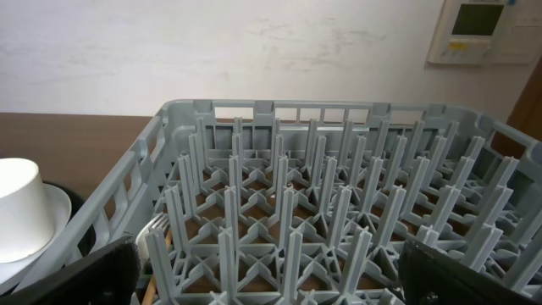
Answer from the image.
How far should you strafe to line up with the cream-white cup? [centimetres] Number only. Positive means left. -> +22.1
